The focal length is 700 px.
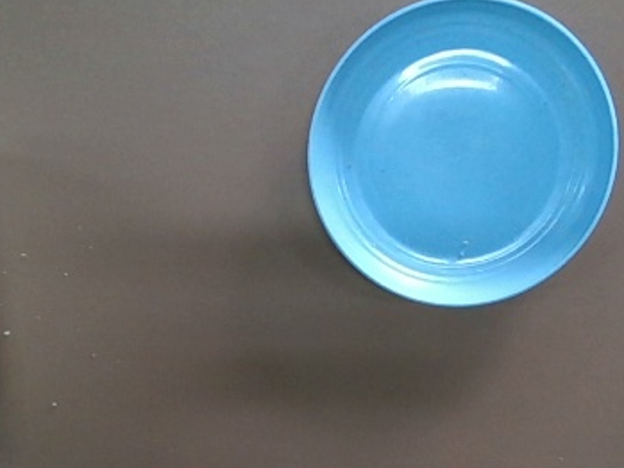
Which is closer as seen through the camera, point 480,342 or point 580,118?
point 580,118

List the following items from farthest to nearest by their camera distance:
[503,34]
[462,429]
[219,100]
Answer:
[462,429] > [219,100] > [503,34]

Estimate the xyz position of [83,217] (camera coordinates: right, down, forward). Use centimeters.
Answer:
(-16.1, -1.1, 49.6)

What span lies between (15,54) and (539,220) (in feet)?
1.21

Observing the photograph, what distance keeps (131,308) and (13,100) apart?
0.16 m

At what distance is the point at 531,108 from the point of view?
0.46m

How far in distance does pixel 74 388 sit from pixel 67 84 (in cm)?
22.1

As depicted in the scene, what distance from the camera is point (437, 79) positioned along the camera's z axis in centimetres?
46.2

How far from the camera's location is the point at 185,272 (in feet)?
1.64

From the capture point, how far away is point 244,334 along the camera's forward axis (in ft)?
1.66

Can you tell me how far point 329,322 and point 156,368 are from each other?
135 millimetres

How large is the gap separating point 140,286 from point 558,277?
11.80 inches

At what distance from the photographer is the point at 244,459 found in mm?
524

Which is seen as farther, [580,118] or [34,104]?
[34,104]

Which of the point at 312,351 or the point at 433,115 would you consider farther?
the point at 312,351

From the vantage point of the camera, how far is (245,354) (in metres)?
0.51

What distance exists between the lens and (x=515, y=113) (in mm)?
461

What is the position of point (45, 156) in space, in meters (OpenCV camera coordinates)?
(-0.184, -0.053, 0.489)

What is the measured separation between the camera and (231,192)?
0.49m

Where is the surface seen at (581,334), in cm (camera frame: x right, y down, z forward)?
(19.6, 7.3, 49.3)

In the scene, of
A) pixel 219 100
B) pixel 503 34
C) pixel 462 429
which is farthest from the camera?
pixel 462 429

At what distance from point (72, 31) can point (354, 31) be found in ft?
0.61

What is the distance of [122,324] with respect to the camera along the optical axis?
0.51 metres
